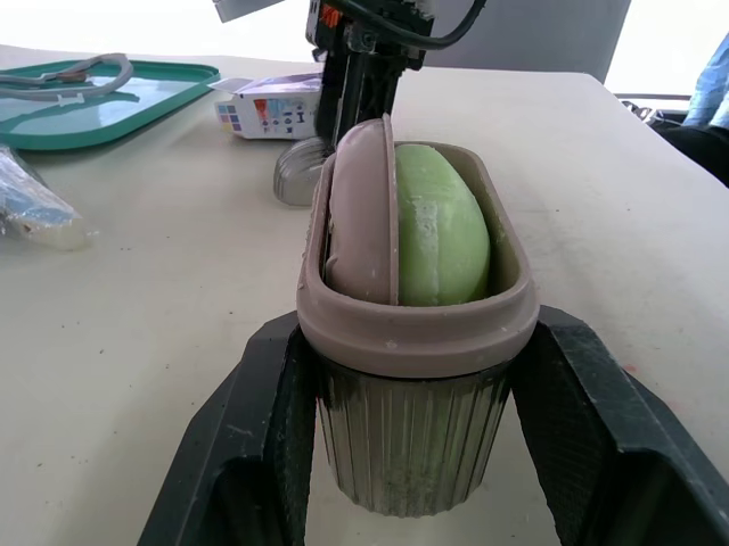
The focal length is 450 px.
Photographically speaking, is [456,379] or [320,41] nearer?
[456,379]

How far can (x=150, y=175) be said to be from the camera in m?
0.304

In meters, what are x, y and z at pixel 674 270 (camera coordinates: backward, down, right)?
(-0.223, -0.002, 0.155)

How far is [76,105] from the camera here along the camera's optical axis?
40.0 cm

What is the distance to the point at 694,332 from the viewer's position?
187mm

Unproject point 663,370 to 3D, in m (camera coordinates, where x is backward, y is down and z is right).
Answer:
(-0.170, 0.037, 0.114)

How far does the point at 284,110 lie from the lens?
0.336 metres

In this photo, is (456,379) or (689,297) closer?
(456,379)

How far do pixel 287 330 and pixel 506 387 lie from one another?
0.139ft

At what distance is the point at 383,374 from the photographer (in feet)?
0.224

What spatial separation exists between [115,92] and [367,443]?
48.1 cm

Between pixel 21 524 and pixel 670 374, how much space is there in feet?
0.715

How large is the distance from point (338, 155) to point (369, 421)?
5.3 centimetres

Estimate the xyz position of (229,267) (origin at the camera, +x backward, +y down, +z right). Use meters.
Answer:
(-0.219, -0.003, -0.067)

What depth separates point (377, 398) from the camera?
7.3cm

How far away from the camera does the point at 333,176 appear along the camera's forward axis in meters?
0.095

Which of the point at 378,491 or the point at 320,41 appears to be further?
the point at 320,41

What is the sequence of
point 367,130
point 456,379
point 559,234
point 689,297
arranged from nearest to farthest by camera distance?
point 456,379, point 367,130, point 689,297, point 559,234

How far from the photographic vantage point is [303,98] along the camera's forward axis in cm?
32.9

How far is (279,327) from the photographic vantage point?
0.084 meters

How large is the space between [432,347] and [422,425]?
0.062ft

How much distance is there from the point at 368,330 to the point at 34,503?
0.417 ft

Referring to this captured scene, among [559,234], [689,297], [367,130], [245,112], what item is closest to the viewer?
[367,130]
